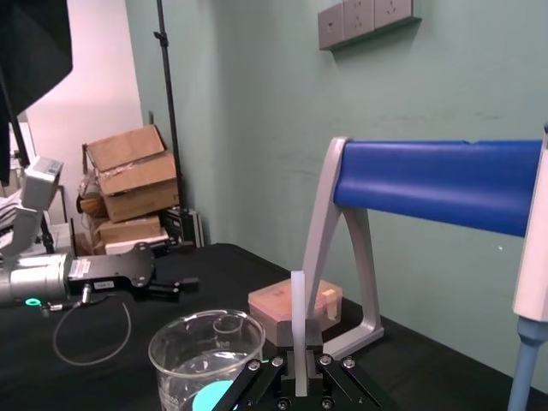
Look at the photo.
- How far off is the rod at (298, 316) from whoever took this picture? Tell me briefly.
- Around 16.1 cm.
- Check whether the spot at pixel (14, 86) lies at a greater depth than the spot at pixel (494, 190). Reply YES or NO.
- YES
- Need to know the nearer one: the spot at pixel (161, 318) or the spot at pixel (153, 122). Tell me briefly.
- Going with the spot at pixel (161, 318).
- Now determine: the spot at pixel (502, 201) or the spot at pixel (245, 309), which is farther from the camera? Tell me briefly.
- The more distant is the spot at pixel (245, 309).
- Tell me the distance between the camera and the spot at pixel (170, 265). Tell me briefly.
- I'd estimate 75.7 cm.
